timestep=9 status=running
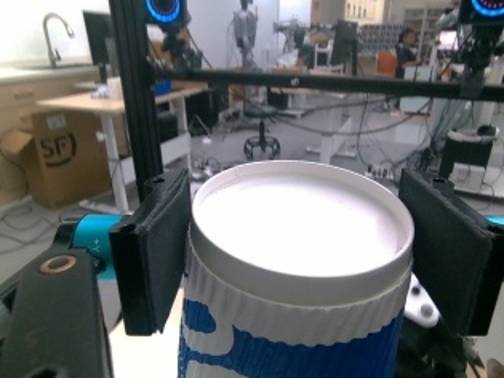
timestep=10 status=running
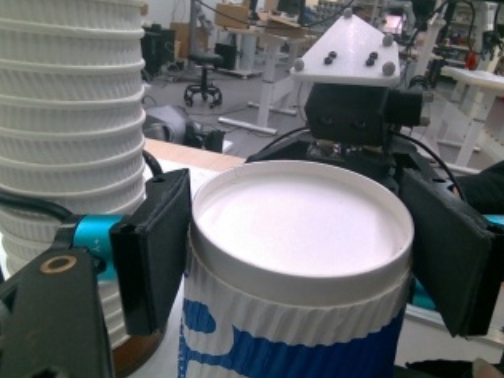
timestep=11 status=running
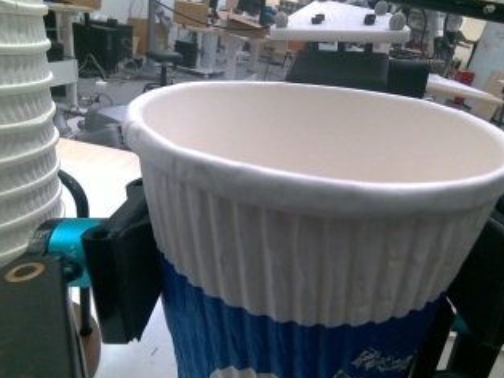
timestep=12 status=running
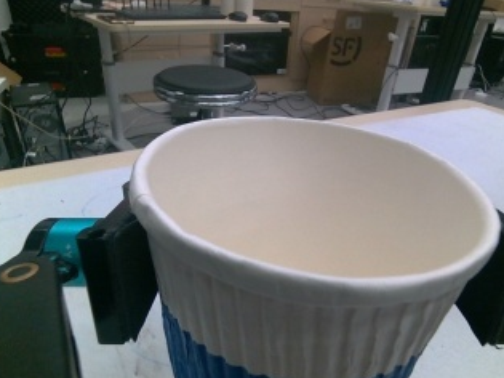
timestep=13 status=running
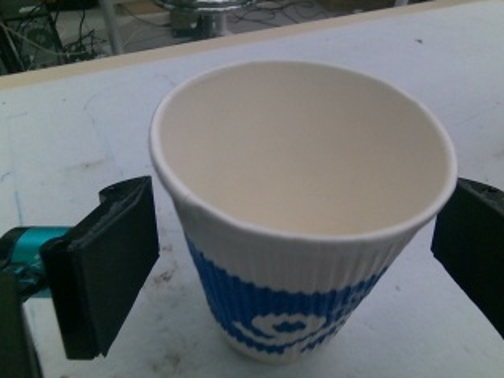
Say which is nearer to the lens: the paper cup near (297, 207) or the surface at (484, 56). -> Should be the paper cup near (297, 207).
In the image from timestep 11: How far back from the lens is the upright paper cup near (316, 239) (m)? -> 0.05 meters.
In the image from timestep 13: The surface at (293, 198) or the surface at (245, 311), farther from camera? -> Looks like the surface at (293, 198).
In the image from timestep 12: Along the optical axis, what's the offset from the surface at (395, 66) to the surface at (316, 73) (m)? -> 0.57 meters farther.
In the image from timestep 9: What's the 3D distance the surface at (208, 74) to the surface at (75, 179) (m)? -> About 1.75 meters apart.
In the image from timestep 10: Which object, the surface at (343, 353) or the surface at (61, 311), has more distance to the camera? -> The surface at (343, 353) is more distant.
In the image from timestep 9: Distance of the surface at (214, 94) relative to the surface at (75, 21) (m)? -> My estimate is 1.71 meters.
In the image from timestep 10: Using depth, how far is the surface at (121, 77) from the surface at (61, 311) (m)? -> It's about 0.14 meters.
